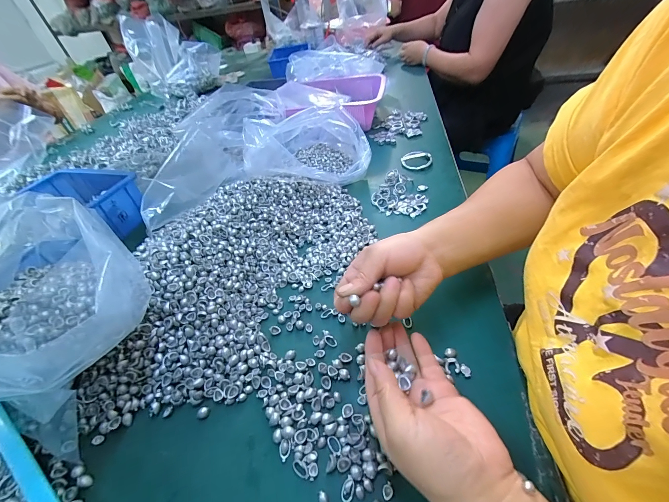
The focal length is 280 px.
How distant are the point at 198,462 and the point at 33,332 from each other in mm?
196

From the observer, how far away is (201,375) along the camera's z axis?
0.304 meters

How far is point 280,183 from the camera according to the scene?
19.37 inches

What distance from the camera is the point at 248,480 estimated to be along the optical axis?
0.240 meters

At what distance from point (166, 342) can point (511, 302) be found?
0.492 m

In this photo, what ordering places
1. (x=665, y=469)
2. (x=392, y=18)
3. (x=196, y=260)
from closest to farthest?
(x=665, y=469) → (x=196, y=260) → (x=392, y=18)

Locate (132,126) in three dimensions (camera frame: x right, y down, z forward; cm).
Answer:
(-60.3, -37.1, 84.8)

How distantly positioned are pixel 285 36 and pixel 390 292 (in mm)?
1285

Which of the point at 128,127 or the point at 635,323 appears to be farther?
the point at 128,127

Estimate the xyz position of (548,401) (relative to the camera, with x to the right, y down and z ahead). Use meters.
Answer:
(0.152, 0.107, 0.202)

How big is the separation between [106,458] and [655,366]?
1.405 feet

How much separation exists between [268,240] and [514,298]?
0.398 meters

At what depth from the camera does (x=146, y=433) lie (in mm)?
280

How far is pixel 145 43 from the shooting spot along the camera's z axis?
102.7 cm

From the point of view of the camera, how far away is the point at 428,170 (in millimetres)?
541

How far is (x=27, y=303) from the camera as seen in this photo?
0.935ft

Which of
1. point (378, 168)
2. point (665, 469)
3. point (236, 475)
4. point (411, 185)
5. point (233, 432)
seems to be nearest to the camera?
point (665, 469)

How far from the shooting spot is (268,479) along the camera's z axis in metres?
0.239

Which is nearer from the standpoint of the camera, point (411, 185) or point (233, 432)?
point (233, 432)

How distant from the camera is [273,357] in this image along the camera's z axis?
317mm

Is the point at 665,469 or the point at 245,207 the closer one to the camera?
the point at 665,469

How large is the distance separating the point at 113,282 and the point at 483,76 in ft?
3.547

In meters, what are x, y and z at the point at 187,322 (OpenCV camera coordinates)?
(-0.172, 0.084, 0.331)
